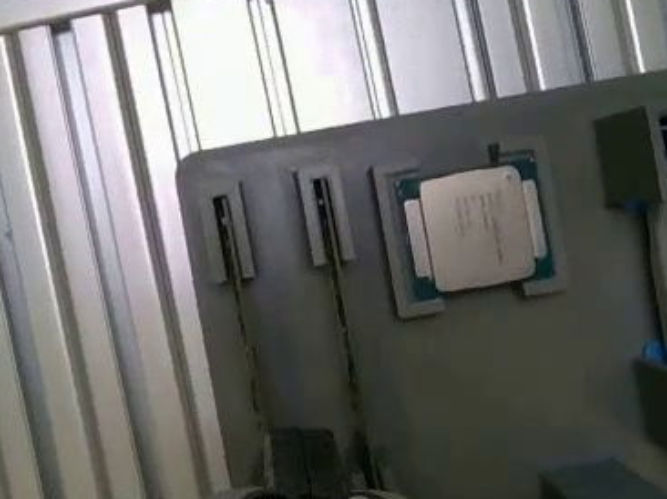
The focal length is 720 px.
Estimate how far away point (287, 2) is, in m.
0.285
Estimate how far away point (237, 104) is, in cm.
28.5
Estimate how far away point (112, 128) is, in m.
0.285
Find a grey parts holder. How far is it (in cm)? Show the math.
Position in the image: (503, 386)
Edge pixels: (214, 387), (652, 311)
Size in the image = sqrt((652 - 214)**2 + (387 - 311)**2) = 445 px
Actual size ~ 17.2 cm
Distance = focal length * actual size / size in the image = 720 * 17.2 / 445 = 27.8 cm
